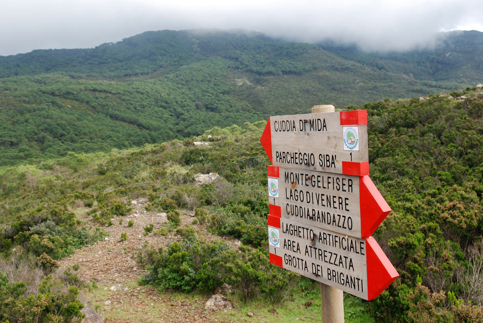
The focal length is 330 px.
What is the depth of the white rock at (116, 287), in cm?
408.2
